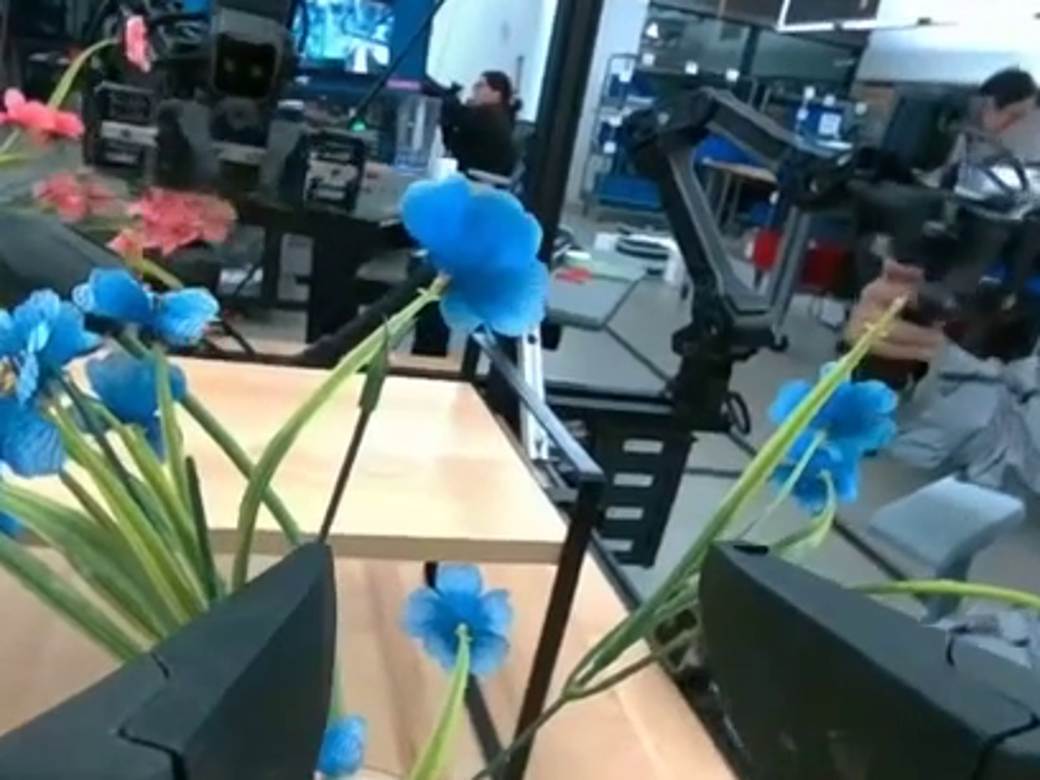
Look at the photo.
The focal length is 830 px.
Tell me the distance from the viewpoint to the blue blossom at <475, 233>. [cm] Close to 17.1 cm.
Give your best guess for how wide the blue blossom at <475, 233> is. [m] Around 0.023 m across.
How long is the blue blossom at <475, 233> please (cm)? Maybe 3.6 cm.
